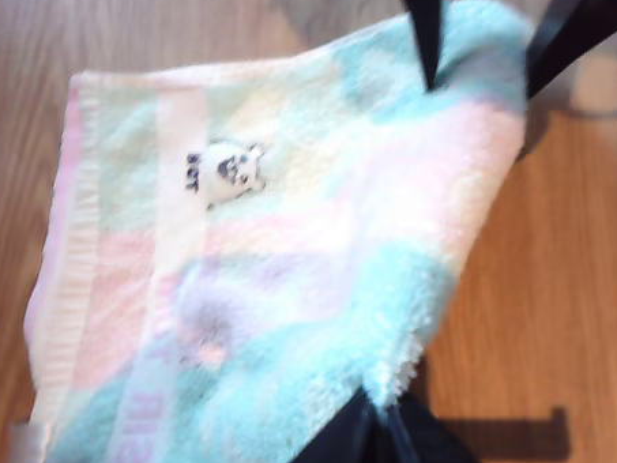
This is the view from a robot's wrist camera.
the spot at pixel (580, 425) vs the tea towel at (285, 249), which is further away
The tea towel at (285, 249)

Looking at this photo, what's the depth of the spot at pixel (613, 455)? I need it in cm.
22.8 centimetres

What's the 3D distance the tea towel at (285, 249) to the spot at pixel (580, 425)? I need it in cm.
14.1 centimetres

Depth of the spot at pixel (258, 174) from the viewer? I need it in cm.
28.6 centimetres

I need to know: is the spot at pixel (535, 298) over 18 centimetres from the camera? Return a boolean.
True

